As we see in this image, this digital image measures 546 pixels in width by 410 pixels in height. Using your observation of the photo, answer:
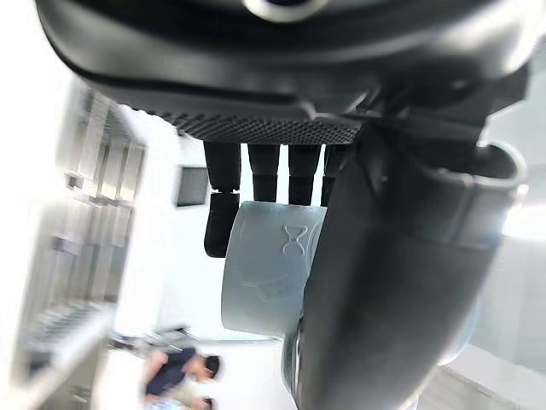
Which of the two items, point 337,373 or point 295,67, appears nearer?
point 295,67

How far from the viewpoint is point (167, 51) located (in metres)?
0.041

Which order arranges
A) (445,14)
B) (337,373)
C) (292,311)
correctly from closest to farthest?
1. (445,14)
2. (337,373)
3. (292,311)

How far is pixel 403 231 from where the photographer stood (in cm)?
4.5

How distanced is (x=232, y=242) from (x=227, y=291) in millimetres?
22

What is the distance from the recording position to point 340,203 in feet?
0.190

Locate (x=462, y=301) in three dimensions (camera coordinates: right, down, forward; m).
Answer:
(0.034, 0.016, 0.048)

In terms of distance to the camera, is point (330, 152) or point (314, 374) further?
point (330, 152)

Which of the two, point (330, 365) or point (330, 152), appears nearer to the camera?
point (330, 365)

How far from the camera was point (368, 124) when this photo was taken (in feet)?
0.167

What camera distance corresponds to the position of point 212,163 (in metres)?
0.127

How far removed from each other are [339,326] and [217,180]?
9.9 cm

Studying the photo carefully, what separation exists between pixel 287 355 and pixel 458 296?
0.076 metres

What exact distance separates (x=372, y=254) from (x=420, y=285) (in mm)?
10

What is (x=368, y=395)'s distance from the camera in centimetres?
6.3

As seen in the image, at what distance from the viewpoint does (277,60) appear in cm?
4.2

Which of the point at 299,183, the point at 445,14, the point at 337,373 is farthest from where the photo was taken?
the point at 299,183

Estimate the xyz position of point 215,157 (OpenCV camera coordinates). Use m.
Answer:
(-0.034, -0.028, 0.123)

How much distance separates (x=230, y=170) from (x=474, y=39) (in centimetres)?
10.8

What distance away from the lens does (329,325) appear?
0.062m

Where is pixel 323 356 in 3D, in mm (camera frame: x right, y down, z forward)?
(10, 36, 65)

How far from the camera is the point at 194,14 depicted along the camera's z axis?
3.9 centimetres
